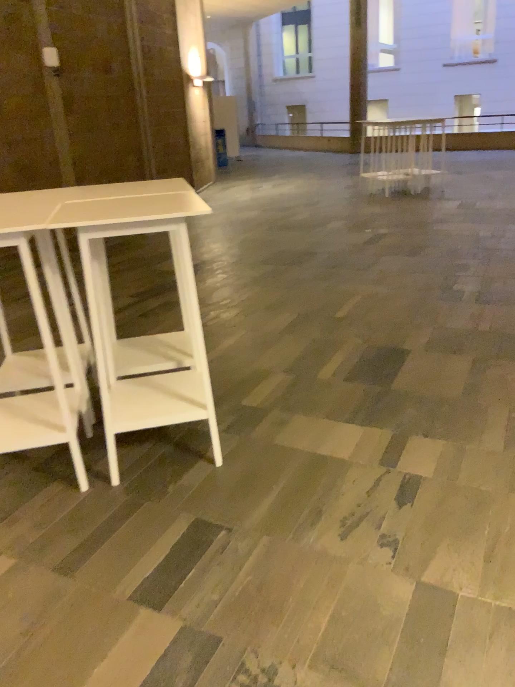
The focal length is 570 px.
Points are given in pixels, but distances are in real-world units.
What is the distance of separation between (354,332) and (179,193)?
1.98m

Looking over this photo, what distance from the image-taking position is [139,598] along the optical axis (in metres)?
1.94

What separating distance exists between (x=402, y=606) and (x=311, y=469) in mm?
812

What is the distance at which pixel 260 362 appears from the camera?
12.1ft

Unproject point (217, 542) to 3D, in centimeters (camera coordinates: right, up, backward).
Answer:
(-15, -78, -217)

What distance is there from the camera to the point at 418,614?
180cm

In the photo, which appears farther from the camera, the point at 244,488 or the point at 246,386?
the point at 246,386

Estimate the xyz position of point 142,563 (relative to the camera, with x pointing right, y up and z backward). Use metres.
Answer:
(-0.42, -0.83, -2.09)

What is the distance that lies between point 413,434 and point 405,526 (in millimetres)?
670

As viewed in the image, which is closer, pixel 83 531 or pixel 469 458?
pixel 83 531

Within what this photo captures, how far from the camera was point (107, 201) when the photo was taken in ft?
8.08

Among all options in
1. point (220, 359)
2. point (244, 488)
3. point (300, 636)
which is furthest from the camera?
point (220, 359)

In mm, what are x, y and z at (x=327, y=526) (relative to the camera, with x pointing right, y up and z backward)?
(274, -735, -2217)

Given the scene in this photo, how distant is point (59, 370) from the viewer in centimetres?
250

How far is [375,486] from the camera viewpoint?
243cm

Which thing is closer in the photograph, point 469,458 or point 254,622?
point 254,622

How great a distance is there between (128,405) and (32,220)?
918 mm

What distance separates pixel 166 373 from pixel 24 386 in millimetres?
738

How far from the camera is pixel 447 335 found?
3928 millimetres

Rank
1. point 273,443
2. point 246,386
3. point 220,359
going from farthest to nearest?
point 220,359, point 246,386, point 273,443

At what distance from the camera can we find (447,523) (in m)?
2.18

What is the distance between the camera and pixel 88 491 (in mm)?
2537

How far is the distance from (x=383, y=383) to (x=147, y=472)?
1.45m
